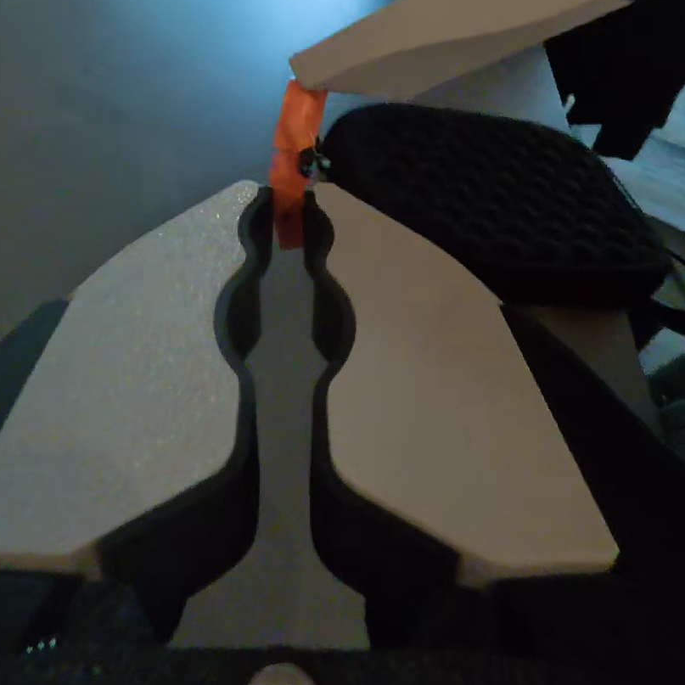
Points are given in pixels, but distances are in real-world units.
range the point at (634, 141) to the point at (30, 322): 121.2 centimetres
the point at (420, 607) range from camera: 7.5 centimetres
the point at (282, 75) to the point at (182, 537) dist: 34.1 centimetres
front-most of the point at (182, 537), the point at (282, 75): The point at (182, 537)
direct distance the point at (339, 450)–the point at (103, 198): 22.2 centimetres
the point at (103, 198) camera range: 26.3 centimetres
